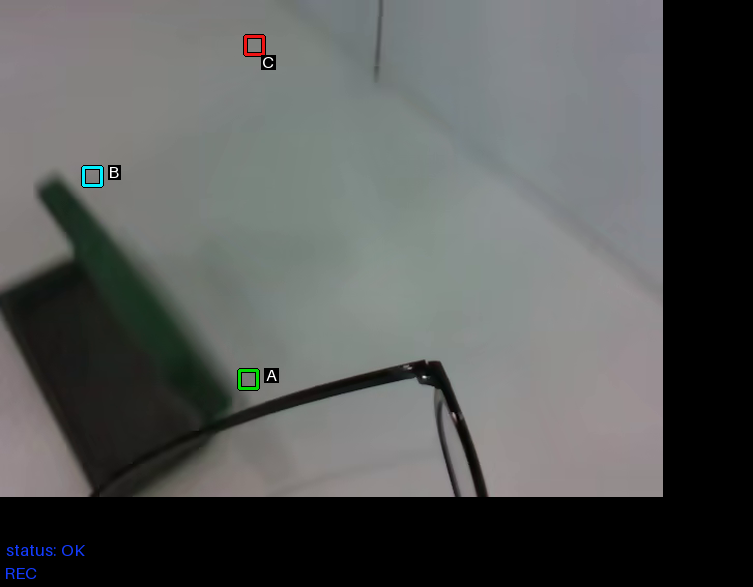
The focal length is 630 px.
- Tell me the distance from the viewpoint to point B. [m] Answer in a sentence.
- The depth at point B is 0.519m.
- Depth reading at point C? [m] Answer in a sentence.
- The camera is separated from point C by 0.660m.
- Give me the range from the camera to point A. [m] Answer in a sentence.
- Point A lies at roughly 0.396m from the camera.
